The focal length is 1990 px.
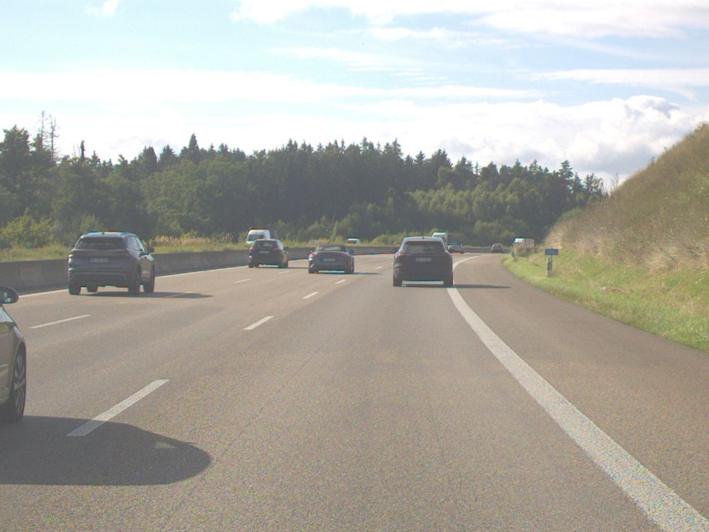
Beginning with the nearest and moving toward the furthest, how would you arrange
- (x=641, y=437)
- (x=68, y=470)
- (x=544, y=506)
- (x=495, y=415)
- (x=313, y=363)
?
(x=544, y=506) → (x=68, y=470) → (x=641, y=437) → (x=495, y=415) → (x=313, y=363)

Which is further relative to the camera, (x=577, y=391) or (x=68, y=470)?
(x=577, y=391)

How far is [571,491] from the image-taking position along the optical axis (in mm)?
12265

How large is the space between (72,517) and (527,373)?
1240 cm

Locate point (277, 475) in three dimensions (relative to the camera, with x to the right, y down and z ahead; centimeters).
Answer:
(-50, 135, 1290)

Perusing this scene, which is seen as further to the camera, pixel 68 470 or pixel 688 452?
pixel 688 452

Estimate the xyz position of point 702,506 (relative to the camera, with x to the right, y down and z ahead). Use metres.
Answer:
(2.01, 1.37, 11.43)

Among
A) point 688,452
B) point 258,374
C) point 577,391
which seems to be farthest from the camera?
point 258,374

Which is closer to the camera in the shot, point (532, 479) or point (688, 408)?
point (532, 479)

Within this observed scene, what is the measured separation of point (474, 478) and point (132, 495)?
2.33 meters

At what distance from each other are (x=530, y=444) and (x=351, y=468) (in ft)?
7.03

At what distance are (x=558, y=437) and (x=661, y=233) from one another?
57.4 meters

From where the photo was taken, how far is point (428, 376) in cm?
2206

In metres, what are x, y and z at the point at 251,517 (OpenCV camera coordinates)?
(-0.57, 1.38, 11.05)

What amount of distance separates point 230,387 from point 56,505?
879cm

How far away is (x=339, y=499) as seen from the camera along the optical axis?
1181 cm

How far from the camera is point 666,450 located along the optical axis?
14.5 m

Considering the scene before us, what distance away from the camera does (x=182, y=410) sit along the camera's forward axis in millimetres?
17613

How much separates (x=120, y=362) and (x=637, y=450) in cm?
1098

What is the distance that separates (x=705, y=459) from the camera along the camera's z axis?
13966 millimetres

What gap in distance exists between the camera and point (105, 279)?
5013cm

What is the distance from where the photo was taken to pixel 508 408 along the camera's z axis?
18.2m

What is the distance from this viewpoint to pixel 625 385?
20701mm
